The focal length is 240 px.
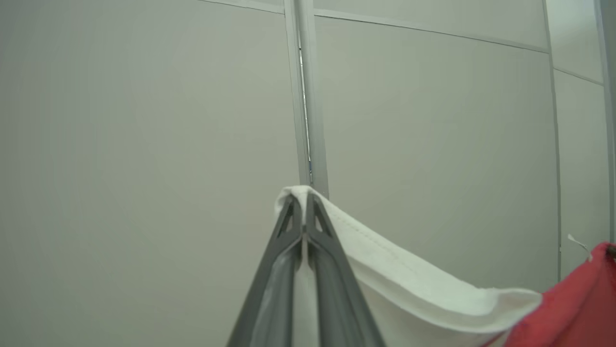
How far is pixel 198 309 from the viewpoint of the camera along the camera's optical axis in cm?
46.4

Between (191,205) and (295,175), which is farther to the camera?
(295,175)

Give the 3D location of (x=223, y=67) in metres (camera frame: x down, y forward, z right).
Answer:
(-0.236, 0.470, -0.171)

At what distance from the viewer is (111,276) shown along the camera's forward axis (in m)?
0.40

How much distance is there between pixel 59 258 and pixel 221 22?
20.20 inches

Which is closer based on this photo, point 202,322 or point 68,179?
point 68,179

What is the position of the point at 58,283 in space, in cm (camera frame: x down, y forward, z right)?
(16.4, 36.3, -41.4)

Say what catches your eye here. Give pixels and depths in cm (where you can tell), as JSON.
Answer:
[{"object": "garment", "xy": [409, 284]}, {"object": "pale panelled wall", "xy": [144, 144], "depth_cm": 41.6}, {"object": "vertical metal strip", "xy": [305, 96], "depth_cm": 53.4}]

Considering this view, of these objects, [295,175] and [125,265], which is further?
[295,175]

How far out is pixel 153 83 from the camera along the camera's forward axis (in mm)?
416

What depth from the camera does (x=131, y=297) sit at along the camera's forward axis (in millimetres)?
412

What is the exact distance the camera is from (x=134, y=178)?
0.41m

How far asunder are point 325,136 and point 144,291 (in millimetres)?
477

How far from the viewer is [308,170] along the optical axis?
0.55 metres

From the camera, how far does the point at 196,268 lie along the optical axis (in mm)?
463

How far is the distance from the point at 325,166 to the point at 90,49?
0.48m

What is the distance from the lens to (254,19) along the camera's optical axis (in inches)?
18.98

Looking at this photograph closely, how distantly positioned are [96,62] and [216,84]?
19.8 cm
